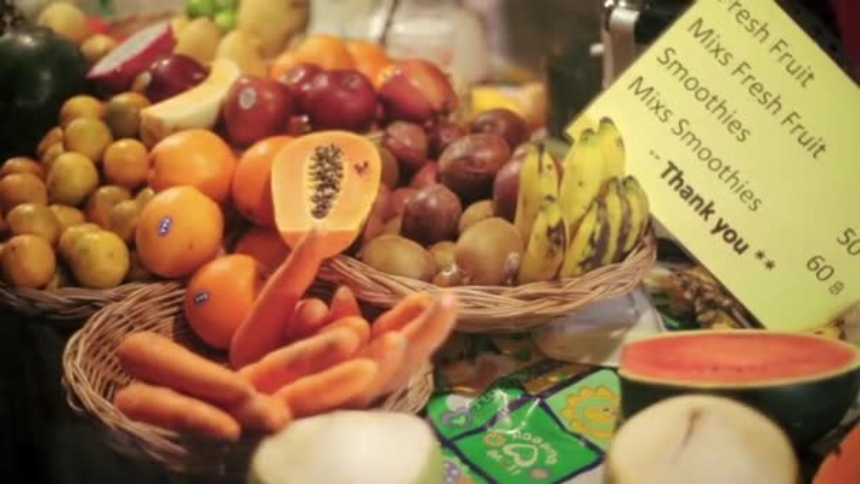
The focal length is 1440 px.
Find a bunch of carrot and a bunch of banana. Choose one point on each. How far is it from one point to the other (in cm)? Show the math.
Bunch of carrot: pixel (283, 358), depth ≈ 122.6 cm
Bunch of banana: pixel (579, 207), depth ≈ 140.6 cm
Offset across the image ≈ 30.2 cm
Depth offset = 140.6 - 122.6 = 18.0 cm
Distance = √(offset across the image² + depth offset²) = √(30.2² + 18.0²) = 35.2 cm
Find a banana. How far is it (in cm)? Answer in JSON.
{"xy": [580, 179], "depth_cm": 140.8}
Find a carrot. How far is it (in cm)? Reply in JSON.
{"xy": [277, 302], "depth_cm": 130.1}
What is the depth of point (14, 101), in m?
1.754
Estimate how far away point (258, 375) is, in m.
1.224
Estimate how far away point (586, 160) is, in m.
1.406
